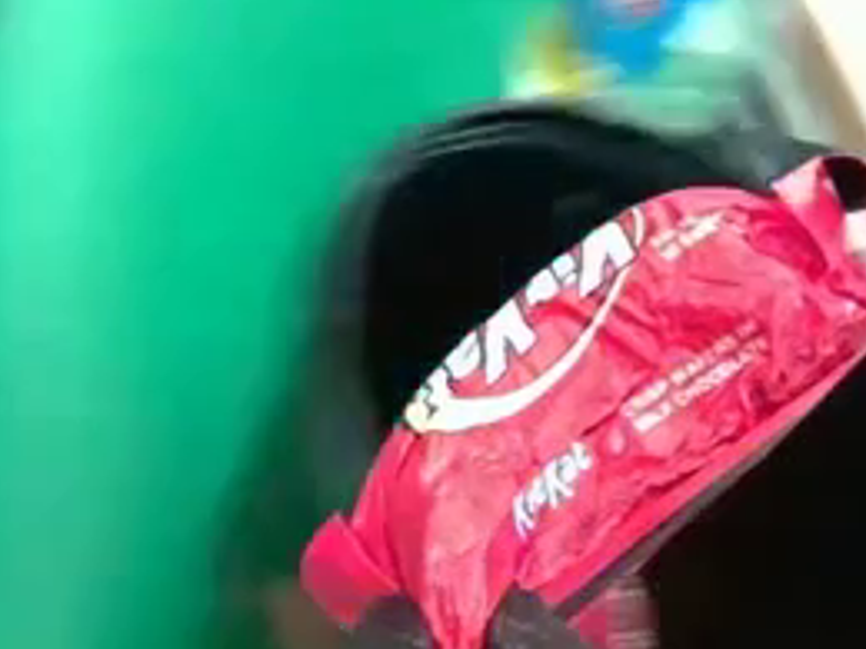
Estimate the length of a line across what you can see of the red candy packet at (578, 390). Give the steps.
Physical span ≈ 2.8 cm
Endpoints: (497, 311), (695, 504)
Apparent span = √((695 - 497)² + (504 - 311)²) = 277 px
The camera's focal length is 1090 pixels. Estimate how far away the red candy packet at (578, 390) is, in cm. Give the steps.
Distance from the camera = focal length × physical span / apparent span = 1090 × 2.8 / 277 = 11.0 cm
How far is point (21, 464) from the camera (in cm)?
30.8
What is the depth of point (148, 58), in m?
0.40
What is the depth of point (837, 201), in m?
0.13
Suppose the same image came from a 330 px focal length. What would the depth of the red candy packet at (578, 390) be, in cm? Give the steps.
Distance from the camera = focal length × physical span / apparent span = 330 × 2.8 / 277 = 3.3 cm
